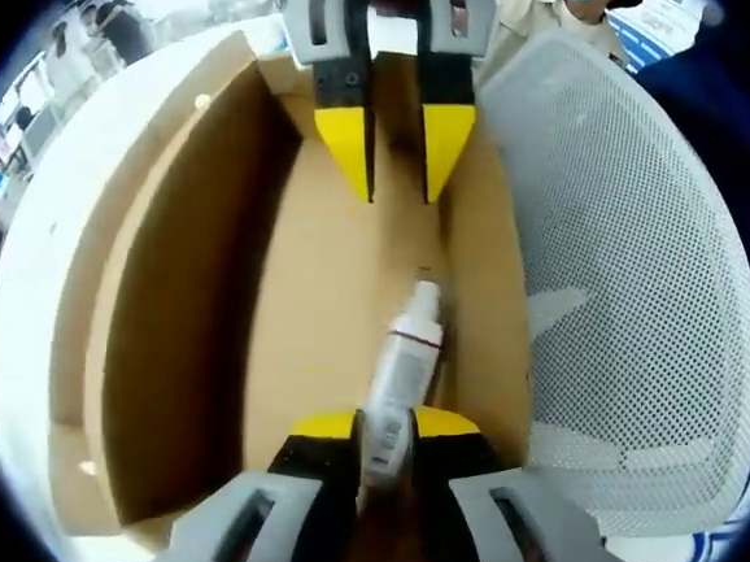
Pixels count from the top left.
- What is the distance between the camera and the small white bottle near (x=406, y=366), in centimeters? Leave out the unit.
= 13.0
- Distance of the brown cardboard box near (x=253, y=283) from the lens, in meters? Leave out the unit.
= 0.164
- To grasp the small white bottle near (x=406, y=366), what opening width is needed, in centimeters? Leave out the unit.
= 2.7
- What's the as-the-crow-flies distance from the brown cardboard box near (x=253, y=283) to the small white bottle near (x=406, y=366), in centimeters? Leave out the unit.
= 11.0
